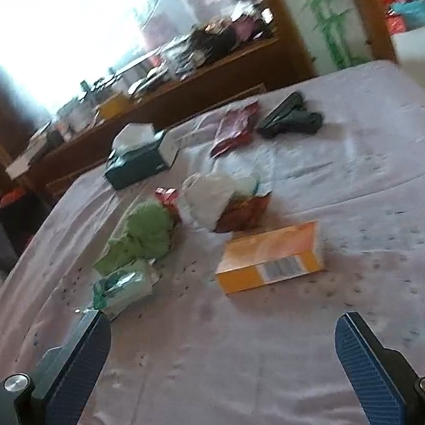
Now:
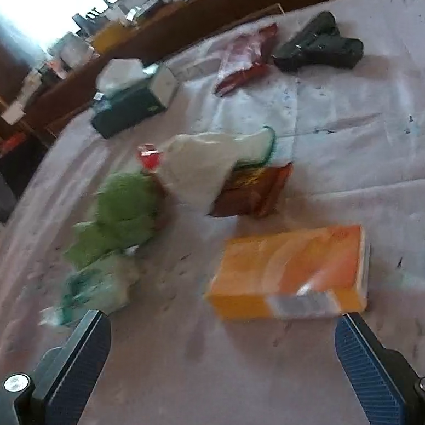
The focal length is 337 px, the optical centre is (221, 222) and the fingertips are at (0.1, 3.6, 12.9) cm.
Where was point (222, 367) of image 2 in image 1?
[227, 321]
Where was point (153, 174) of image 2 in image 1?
[171, 205]
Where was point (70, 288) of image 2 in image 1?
[102, 286]
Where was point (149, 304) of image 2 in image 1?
[167, 294]
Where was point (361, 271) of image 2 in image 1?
[316, 245]
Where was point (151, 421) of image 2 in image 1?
[170, 372]
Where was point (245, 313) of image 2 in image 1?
[242, 285]
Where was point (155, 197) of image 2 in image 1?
[171, 222]
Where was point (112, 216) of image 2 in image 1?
[141, 230]
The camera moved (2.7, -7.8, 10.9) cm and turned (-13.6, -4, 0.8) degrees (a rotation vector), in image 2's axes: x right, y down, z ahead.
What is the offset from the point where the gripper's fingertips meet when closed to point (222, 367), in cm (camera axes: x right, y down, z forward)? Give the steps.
In image 1: (227, 321)
Lens distortion: significant, but it mostly cancels in the depth
Without the rotation = (227, 321) rotated by (13.6, 4, -0.8) degrees = (251, 238)
Disparity in y = 238 - 367 = -129 px
Pixels from centre = 238 - 222 = 16 px
Depth = (focal length * move down - pixels from centre * move ahead) / disparity = (337 * (-7.8) - 16 * 10.9) / (-129) = (-2628.6 - 174.4) / (-129) = -2803 / (-129) = 21.7 cm
Right of the camera ≈ 0.1 cm
Down from the camera ≈ 10.0 cm
From the fingertips = (right, down, depth) - fingertips = (0.1, 10.0, 21.7) - (0.1, 3.6, 12.9) = (0.0, 6.4, 8.8) cm
Between the fingers? no
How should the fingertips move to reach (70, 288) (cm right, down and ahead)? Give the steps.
In image 1: (102, 286)
Lens distortion: significant, but it mostly cancels in the depth
Without the rotation = (102, 286) rotated by (13.6, 4, -0.8) degrees = (130, 206)
Disparity in y = 206 - 288 = -82 px
Pixels from centre = 206 - 222 = -16 px
Depth = (focal length * move down - pixels from centre * move ahead) / disparity = (337 * (-7.8) - (-16) * 10.9) / (-82) = (-2628.6 - (-174.4)) / (-82) = -2454.2 / (-82) = 29.9 cm
Right of the camera ≈ -14.7 cm
Down from the camera ≈ 6.4 cm
From the fingertips = (right, down, depth) - fingertips = (-14.7, 6.4, 29.9) - (0.1, 3.6, 12.9) = (-14.8, 2.8, 17.0) cm
Between the fingers? no
